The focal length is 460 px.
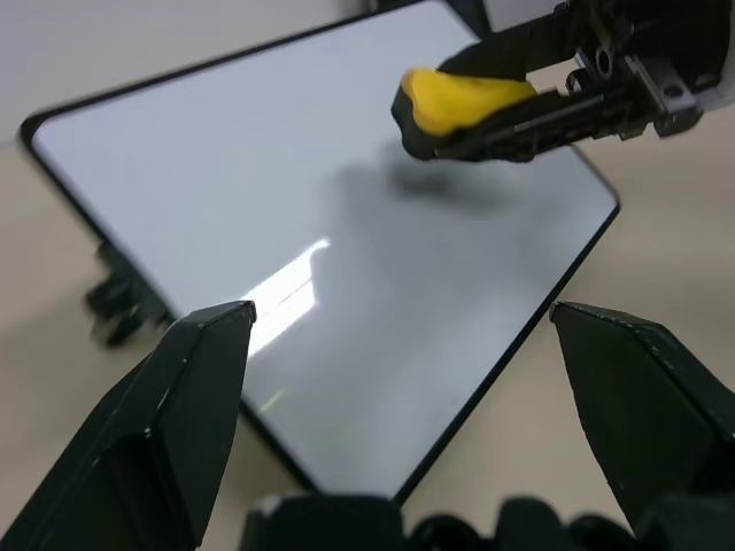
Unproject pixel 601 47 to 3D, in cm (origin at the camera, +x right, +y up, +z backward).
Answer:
(8.9, 8.7, -16.9)

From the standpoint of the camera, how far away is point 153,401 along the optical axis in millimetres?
62

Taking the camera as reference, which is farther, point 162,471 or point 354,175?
point 354,175

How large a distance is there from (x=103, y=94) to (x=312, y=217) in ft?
0.328

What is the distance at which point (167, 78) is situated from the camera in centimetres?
20.2

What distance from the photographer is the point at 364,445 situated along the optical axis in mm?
165

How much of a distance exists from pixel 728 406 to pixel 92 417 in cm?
8.8

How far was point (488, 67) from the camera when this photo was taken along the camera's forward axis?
0.189 metres

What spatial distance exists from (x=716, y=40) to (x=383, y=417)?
0.595 ft

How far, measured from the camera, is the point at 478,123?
17.8 centimetres

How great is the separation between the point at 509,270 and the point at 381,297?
76 millimetres

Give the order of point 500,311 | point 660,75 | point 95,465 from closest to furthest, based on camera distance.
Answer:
point 95,465, point 660,75, point 500,311

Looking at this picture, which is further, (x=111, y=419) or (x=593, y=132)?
(x=593, y=132)

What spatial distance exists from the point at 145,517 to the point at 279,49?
9.42 inches

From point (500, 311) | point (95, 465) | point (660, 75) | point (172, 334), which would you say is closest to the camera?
point (95, 465)

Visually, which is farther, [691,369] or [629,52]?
[629,52]

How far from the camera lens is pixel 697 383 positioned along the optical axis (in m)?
0.066

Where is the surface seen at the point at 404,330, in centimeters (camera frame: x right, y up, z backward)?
(1.6, -2.3, -19.2)

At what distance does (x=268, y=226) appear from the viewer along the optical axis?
188mm

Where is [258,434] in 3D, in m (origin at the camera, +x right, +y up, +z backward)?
(-0.037, -0.054, -0.155)

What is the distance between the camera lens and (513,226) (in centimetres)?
24.5

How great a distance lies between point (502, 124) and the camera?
6.79 inches

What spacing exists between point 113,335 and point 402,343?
0.158 m
